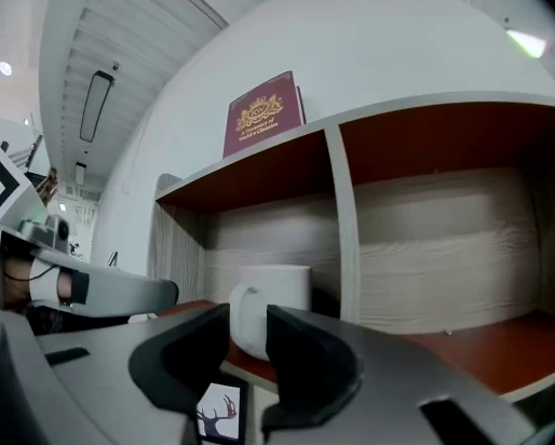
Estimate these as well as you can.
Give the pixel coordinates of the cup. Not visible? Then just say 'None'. x=280, y=299
